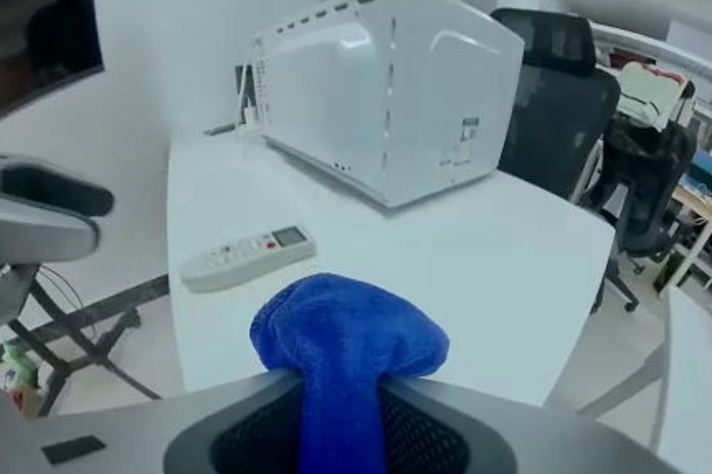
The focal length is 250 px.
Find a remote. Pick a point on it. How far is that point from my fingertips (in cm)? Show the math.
Where the fingertips would meet: pixel (333, 366), depth ~ 10.7 cm
Remote: pixel (245, 255), depth ~ 22.1 cm
Ahead = object depth - fingertip depth = 22.1 - 10.7 = 11.4 cm
Right of the fingertips ~ -8.9 cm
Down from the fingertips ~ -4.7 cm
Straight-line distance = sqrt(ahead**2 + right**2 + down**2) = sqrt(11.4**2 + (-8.9)**2 + (-4.7)**2) = 15.2 cm
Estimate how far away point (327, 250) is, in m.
0.26
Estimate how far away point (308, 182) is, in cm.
40.1
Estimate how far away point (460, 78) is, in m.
0.25
